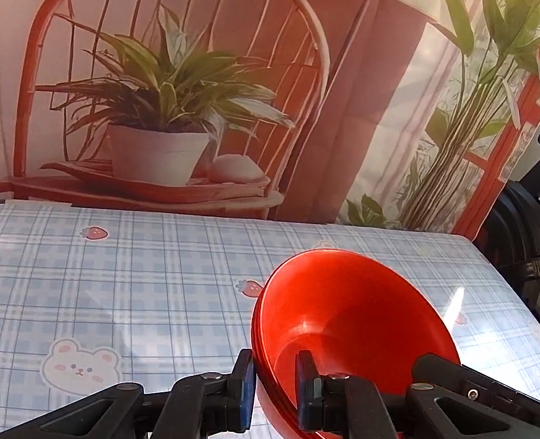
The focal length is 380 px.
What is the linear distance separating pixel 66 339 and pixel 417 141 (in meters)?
0.60

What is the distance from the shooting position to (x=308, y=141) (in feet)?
1.92

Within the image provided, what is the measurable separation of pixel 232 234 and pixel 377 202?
343 millimetres

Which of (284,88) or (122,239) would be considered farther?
(284,88)

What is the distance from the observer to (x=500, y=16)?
0.49m

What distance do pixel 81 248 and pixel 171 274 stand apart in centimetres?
10.2

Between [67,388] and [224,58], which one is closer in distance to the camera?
[67,388]

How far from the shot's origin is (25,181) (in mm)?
478

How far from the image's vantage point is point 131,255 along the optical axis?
0.38m

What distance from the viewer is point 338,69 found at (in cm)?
50.9

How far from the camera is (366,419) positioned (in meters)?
0.07

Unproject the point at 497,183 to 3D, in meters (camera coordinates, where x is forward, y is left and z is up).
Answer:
(0.733, -0.494, 0.091)

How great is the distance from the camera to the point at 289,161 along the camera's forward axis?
601mm

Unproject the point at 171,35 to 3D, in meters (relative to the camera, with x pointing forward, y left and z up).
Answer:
(0.422, 0.119, 0.227)

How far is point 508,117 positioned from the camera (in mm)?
632

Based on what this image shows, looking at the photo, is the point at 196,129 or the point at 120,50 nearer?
the point at 120,50

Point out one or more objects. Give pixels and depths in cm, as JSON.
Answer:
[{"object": "blue plaid tablecloth", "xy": [75, 289], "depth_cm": 32.3}]

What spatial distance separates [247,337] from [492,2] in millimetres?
619
